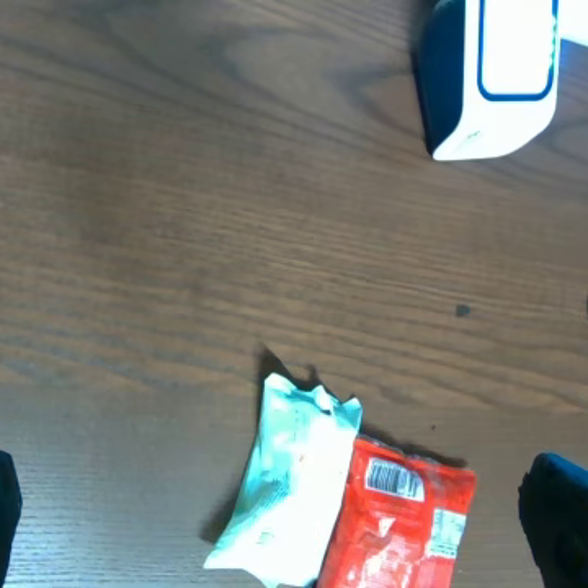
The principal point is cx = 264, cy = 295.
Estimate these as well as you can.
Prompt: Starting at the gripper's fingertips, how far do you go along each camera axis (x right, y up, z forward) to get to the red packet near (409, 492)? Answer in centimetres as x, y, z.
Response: (10.0, -10.3, 27.0)

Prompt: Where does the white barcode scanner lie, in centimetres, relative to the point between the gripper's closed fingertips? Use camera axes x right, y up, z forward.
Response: (16.0, 20.9, 28.3)

